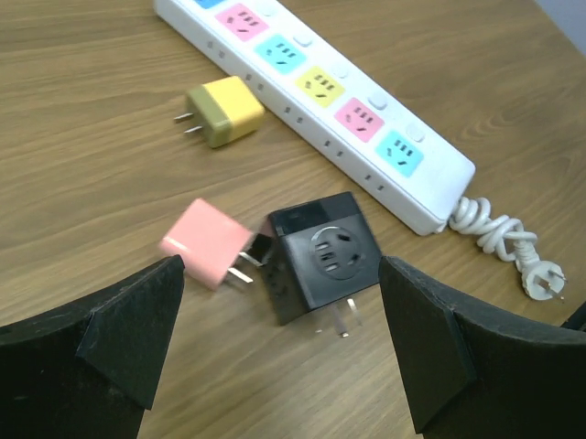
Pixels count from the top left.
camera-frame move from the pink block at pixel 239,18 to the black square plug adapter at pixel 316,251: 0.057 metres right, 0.183 metres down and 0.094 metres back
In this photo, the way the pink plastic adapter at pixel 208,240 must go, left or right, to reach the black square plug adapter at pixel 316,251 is right.
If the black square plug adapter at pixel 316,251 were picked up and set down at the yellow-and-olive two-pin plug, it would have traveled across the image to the left.
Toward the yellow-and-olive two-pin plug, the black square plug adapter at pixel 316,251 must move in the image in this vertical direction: up.
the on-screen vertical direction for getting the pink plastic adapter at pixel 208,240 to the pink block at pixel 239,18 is up
